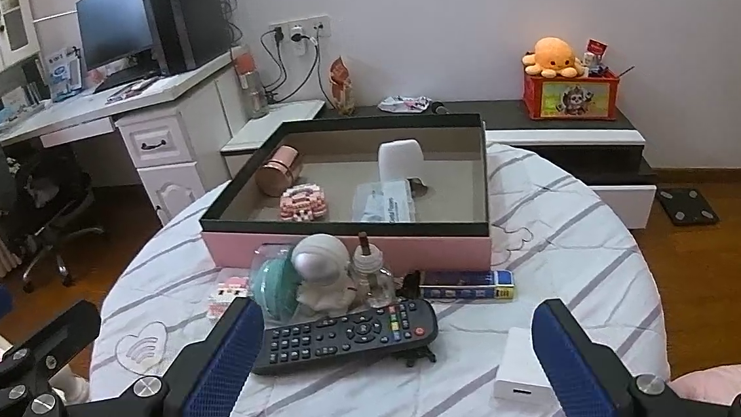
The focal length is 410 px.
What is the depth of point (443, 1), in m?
1.36
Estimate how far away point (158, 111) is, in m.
1.12
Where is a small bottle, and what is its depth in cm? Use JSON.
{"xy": [371, 271], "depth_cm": 31.8}
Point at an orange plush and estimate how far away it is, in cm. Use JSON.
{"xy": [557, 55], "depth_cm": 122.2}
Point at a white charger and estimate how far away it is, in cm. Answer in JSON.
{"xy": [518, 376], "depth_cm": 24.0}
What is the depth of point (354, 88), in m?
1.59
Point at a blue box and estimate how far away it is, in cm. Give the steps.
Position in the image: (467, 284)
Opposite edges: (419, 286), (515, 284)
Size in the image = √((515 - 419)² + (286 - 284)²) = 96 px
Actual size ≈ 8.1 cm
Distance = focal length · actual size / size in the image = 410 · 8.1 / 96 = 34.6 cm
